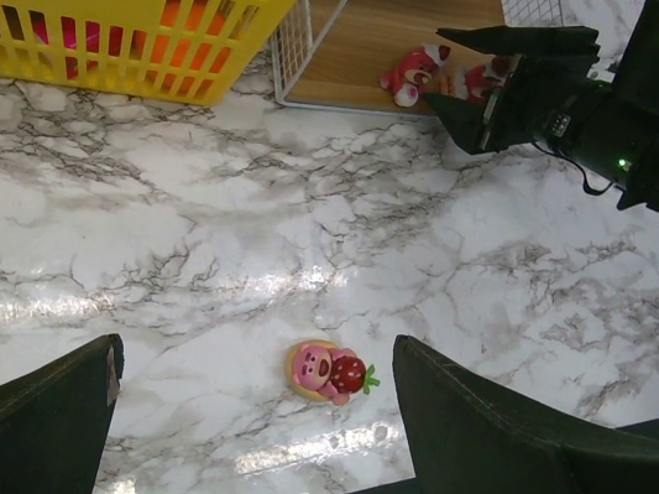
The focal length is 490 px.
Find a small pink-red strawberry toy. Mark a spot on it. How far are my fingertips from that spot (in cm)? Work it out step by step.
Where the fingertips would meet: at (255, 347), depth ≈ 14.9 cm
Small pink-red strawberry toy: at (324, 372), depth ≈ 39.9 cm
Ahead = object depth - fingertip depth = 39.9 - 14.9 = 25.0 cm
Right of the fingertips ≈ 4.6 cm
Down from the fingertips ≈ 5.2 cm
Total distance = √(ahead² + right² + down²) = √(25.0² + 4.6² + 5.2²) = 25.9 cm
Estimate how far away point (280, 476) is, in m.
0.413
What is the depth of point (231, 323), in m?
0.419
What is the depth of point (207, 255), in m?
0.421
